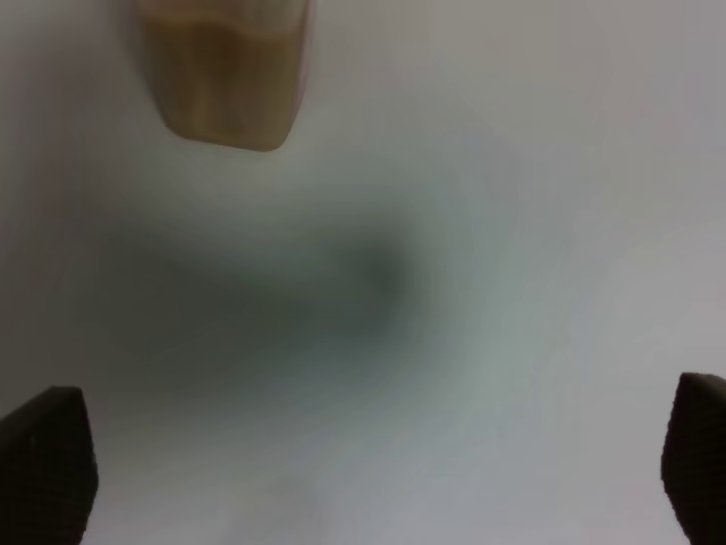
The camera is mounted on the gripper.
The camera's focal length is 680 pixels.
Query: Tell me how far it is between the spot at pixel (111, 174) and the spot at pixel (61, 147). I need it in meters.
Result: Roughly 0.017 m
Query: How far does the camera sit from the spot at pixel (361, 374)? I need it in meters.
Result: Roughly 0.211 m
Query: Depth reading at the spot at pixel (345, 266)? I need it in meters.
Result: Roughly 0.220 m
Query: Give me the range from the camera to the spot at pixel (256, 365). I need it in meters.
Result: Roughly 0.207 m
Query: How far off is the spot at pixel (61, 147) from whoever took this picture? I need it in meters.
Result: Roughly 0.214 m
Query: Work out how far the spot at pixel (361, 374) is from the spot at pixel (345, 266). I need it in meters.
Result: Roughly 0.035 m
